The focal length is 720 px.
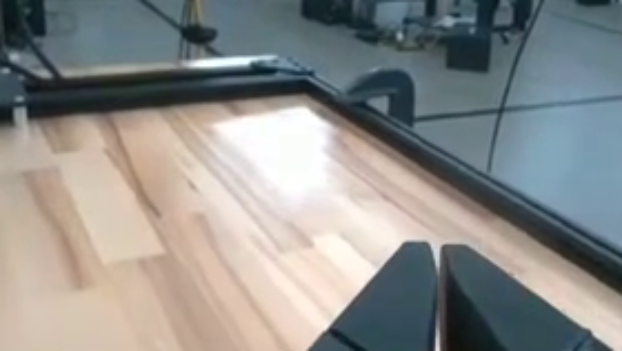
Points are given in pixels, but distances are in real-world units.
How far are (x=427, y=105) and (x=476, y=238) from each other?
277.5 centimetres

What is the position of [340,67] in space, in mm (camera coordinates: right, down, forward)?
(154, -528, 3521)

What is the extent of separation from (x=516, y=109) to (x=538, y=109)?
0.113m

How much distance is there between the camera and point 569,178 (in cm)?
261.9

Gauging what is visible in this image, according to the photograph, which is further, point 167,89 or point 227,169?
point 167,89

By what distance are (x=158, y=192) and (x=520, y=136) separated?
8.606 ft

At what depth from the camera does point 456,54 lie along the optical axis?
3990 mm

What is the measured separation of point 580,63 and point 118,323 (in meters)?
4.149

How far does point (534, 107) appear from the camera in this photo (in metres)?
3.373

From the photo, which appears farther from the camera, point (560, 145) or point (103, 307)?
point (560, 145)

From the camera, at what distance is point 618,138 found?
118.98 inches

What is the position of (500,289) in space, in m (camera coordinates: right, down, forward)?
(0.023, 0.014, 0.086)

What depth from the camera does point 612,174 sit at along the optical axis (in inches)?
104.47

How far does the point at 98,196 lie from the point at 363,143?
0.857 ft

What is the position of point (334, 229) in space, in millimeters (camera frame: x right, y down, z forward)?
(19, 40, 545)

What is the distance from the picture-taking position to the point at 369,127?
74.8 cm

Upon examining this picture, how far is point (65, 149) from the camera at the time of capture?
0.671 meters

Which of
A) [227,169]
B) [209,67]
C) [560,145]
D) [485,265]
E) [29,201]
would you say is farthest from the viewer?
[560,145]

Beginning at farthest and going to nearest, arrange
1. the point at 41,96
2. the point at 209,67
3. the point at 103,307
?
the point at 209,67, the point at 41,96, the point at 103,307

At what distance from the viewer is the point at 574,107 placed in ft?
11.148

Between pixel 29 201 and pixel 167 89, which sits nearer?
pixel 29 201

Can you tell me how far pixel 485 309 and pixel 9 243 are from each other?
0.483m

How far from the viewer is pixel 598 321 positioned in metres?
0.441
